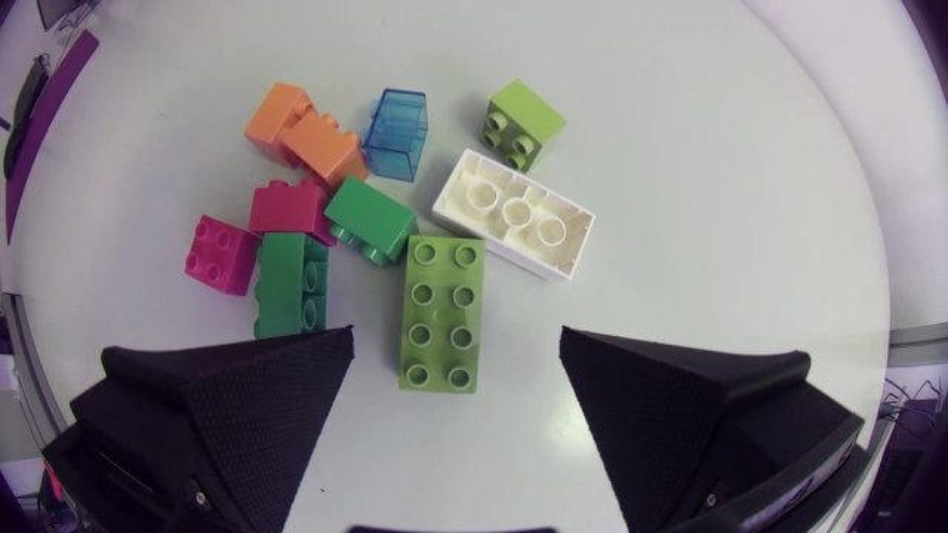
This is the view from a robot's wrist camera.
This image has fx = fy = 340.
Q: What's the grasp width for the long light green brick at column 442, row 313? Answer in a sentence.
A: My estimate is 3.0 cm.
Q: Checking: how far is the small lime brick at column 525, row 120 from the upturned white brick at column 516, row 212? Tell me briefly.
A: Just about 4.0 cm.
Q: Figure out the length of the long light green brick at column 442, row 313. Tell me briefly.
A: 6.1 cm, roughly.
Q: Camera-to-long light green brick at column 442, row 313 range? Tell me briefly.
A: About 12.9 cm.
